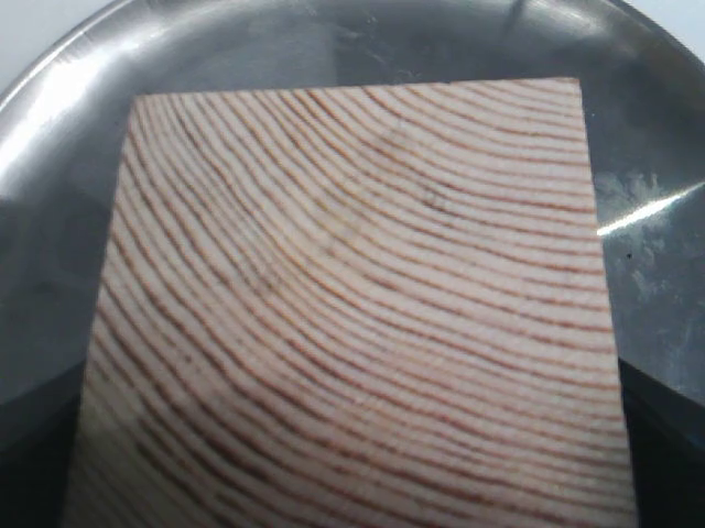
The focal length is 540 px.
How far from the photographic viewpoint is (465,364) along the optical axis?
7.2 centimetres

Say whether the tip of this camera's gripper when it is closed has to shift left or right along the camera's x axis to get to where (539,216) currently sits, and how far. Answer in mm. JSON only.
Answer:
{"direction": "right", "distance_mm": 26}

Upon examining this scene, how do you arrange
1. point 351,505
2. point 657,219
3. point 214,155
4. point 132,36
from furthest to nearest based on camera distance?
point 132,36, point 657,219, point 214,155, point 351,505

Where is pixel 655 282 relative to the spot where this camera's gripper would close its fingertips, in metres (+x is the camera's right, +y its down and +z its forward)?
(0.086, -0.022, 0.038)

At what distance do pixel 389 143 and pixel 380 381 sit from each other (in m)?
0.04

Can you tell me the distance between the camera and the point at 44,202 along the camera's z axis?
0.17m

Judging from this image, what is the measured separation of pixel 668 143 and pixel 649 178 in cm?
1.3

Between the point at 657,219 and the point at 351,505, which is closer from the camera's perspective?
the point at 351,505

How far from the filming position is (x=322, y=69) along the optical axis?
19.0cm

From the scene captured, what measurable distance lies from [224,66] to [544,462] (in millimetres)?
170

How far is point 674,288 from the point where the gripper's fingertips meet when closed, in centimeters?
10.0

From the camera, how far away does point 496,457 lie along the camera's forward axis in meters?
0.07

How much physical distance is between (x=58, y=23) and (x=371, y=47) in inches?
4.59

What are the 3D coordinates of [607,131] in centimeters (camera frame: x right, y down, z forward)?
(8.1, -3.5, 17.3)

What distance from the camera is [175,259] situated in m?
0.08

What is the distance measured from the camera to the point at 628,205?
0.17 meters

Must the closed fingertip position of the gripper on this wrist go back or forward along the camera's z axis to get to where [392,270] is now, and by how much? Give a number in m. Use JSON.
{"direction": "back", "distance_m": 0.042}

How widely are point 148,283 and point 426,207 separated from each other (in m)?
0.04

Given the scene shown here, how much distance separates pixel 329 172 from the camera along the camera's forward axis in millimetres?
85

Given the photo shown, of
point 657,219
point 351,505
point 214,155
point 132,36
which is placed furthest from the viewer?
point 132,36

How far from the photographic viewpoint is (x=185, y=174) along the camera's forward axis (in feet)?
0.28

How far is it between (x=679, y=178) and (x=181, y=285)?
0.15m

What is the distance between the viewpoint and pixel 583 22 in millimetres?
182

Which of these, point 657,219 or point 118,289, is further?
point 657,219

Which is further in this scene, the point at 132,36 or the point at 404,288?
the point at 132,36

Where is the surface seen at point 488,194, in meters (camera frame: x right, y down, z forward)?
(0.021, -0.007, 0.082)

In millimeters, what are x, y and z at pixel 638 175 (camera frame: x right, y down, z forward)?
(88, -21, 168)
